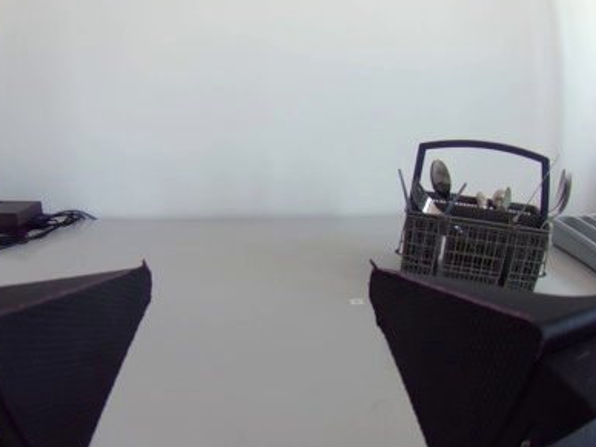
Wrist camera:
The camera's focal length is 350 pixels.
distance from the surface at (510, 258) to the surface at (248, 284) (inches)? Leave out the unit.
14.8

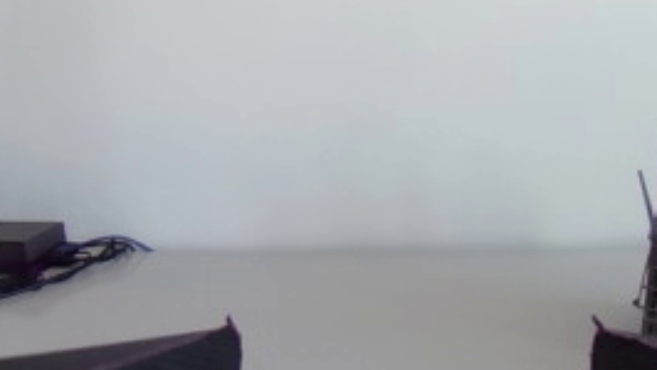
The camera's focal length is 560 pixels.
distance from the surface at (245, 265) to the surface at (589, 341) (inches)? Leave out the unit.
18.3

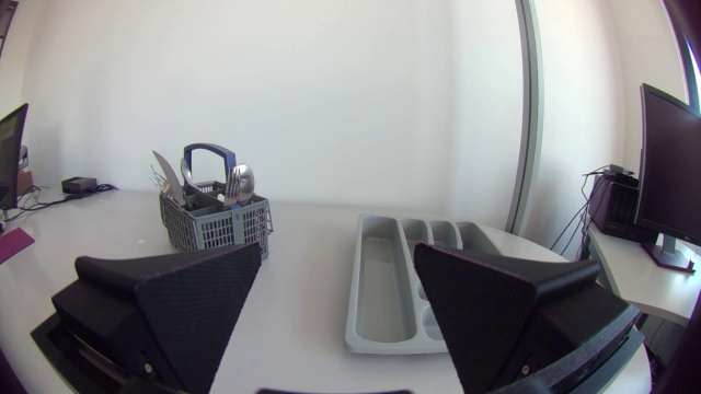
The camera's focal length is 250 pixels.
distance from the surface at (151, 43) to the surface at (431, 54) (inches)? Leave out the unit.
42.0

